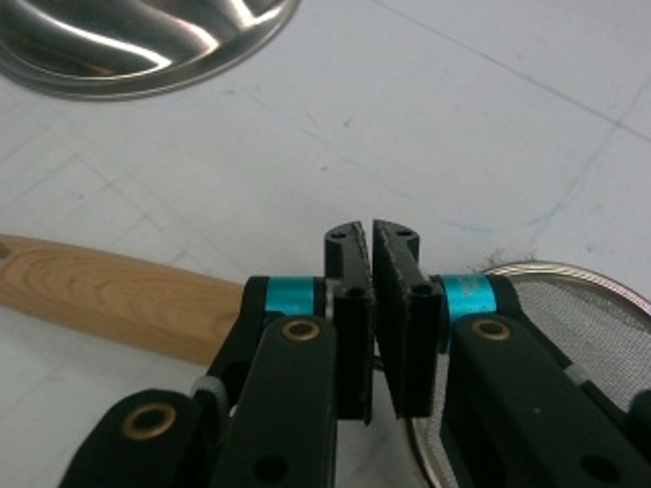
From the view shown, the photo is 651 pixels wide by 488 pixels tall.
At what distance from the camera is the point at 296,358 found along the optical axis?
0.061 metres

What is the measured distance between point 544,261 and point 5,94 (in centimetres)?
20.3

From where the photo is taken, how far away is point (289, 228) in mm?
141

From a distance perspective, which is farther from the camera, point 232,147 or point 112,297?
point 232,147

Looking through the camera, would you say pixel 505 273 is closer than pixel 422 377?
No

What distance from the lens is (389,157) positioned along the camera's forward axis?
0.502ft

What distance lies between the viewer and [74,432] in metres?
0.114

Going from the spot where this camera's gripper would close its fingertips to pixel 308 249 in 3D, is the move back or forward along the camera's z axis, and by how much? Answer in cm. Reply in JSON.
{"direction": "forward", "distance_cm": 2.5}

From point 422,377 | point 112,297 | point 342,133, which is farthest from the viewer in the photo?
point 342,133

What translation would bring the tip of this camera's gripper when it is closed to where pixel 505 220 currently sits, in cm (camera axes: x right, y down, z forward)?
(5.0, -1.6, 2.9)

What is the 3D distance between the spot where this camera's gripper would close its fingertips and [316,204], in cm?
4.1

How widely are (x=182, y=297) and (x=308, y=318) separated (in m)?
0.053

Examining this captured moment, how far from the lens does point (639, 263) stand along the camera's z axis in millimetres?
134

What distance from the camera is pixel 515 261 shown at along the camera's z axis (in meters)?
0.135

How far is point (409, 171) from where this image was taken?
150 mm

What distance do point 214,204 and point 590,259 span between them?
4.69 inches

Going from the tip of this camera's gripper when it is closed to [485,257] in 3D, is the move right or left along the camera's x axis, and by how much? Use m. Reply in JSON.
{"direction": "right", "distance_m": 0.041}

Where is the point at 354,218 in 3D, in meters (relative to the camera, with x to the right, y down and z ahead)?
(0.009, -0.008, 0.143)

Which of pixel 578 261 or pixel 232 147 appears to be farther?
pixel 232 147

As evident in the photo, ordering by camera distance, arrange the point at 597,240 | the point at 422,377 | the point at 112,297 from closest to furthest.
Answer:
the point at 422,377 → the point at 112,297 → the point at 597,240

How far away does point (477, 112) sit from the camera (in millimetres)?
162

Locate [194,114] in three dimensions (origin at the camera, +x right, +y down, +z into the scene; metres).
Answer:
(-0.049, -0.048, 0.163)

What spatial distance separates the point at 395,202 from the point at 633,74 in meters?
0.111

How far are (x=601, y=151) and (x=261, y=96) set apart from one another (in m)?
0.123

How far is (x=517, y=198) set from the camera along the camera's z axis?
14.5 cm

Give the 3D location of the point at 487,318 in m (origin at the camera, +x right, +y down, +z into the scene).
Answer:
(0.026, 0.012, 0.073)

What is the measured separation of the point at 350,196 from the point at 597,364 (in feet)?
0.281
